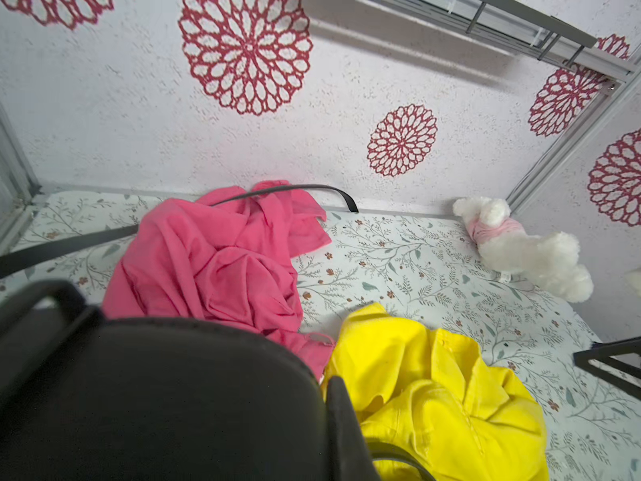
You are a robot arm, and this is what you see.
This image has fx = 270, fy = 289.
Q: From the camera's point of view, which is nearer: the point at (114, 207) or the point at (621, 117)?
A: the point at (114, 207)
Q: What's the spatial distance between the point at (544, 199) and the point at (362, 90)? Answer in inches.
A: 23.9 inches
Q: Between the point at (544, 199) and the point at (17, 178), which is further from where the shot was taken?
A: the point at (544, 199)
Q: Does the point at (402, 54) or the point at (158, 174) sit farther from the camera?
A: the point at (158, 174)
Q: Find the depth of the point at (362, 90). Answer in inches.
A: 20.3 inches
